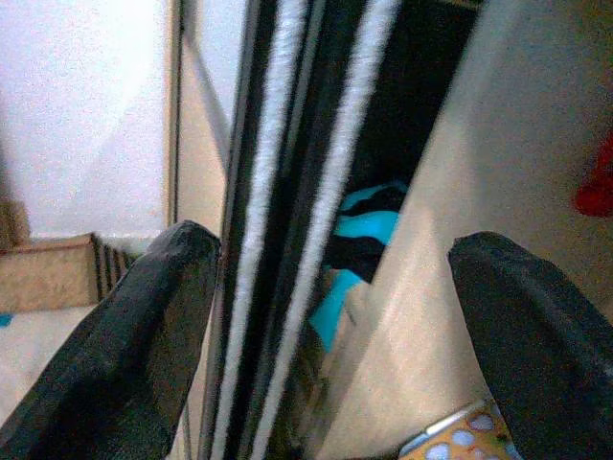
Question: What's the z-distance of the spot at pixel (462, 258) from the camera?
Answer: Somewhere near 93 mm.

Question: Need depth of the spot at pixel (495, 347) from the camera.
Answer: It's about 81 mm away.

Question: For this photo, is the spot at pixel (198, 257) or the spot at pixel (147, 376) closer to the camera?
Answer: The spot at pixel (147, 376) is closer.

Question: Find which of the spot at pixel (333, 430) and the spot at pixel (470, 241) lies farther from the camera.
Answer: The spot at pixel (333, 430) is farther.

